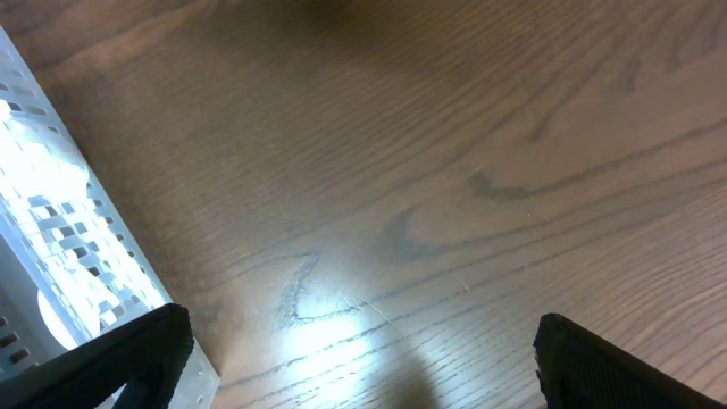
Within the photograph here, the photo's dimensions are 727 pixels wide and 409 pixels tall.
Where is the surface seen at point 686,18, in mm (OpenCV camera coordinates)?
(228, -129, 256)

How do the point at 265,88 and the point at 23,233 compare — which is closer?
the point at 23,233

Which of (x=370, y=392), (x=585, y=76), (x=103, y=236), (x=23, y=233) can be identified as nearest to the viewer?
(x=23, y=233)

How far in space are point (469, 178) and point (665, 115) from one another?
0.489 feet

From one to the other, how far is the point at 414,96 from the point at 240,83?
0.396ft

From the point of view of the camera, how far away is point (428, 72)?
256 mm

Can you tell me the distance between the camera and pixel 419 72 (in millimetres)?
256

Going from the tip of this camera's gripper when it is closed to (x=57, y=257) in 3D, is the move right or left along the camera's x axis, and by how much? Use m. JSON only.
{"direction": "left", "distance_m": 0.154}

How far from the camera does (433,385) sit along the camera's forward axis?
0.949ft

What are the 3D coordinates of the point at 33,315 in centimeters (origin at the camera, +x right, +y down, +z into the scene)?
(-23.8, 8.2, 26.6)

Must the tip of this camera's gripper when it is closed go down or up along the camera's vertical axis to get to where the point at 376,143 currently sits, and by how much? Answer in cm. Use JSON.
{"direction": "up", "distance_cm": 7.7}

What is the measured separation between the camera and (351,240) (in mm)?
271

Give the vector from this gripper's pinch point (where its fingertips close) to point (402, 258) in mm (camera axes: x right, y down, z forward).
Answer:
(32, 6, 179)

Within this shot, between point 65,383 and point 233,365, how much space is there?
0.800 ft

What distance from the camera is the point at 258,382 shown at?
0.284 metres

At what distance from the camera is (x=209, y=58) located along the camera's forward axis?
251 millimetres

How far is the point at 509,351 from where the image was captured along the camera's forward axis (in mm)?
287

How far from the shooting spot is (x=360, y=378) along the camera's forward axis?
0.286 m

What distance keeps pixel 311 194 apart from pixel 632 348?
28.0 centimetres

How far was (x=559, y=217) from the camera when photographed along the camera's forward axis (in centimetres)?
27.3

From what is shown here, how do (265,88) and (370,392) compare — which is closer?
(265,88)

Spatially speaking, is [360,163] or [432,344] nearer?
[360,163]

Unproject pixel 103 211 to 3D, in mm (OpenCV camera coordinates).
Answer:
(-174, 6, 249)

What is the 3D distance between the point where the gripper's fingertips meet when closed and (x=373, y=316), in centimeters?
19.2

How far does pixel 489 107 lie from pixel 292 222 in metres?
0.162

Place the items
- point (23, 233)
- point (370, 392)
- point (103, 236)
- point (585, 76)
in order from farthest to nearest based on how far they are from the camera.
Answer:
point (370, 392) → point (585, 76) → point (103, 236) → point (23, 233)

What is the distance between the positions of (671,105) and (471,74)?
14.9 centimetres
